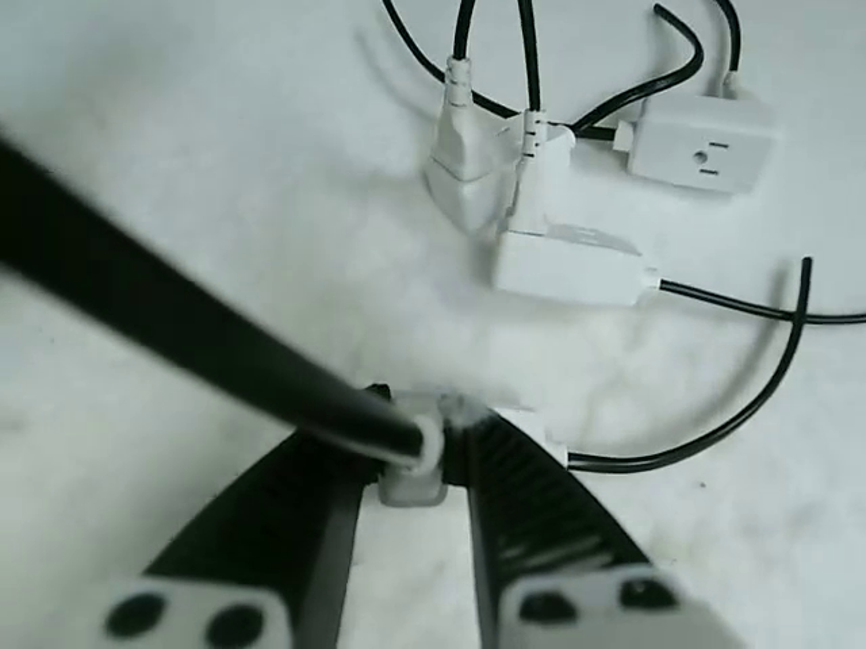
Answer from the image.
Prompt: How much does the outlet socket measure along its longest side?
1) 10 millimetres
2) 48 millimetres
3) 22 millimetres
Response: 2)

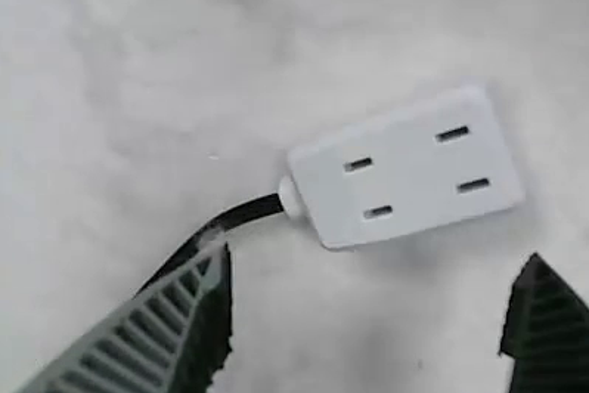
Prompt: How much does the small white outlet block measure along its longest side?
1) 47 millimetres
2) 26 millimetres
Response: 1)

